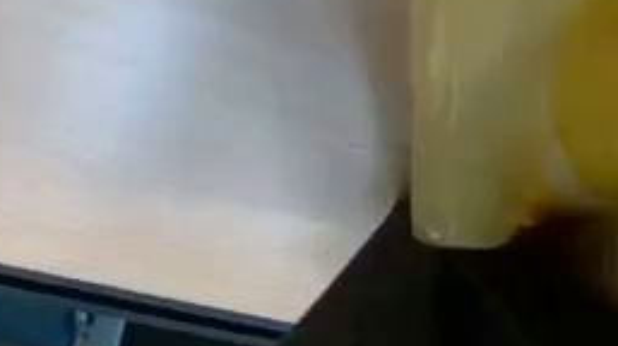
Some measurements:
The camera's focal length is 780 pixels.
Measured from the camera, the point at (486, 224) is eight centimetres away.
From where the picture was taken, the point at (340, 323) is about seven centimetres away.
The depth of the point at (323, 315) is seven centimetres.
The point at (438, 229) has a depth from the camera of nine centimetres.
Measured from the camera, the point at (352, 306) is seven centimetres away.
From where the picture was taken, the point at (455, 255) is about nine centimetres away.
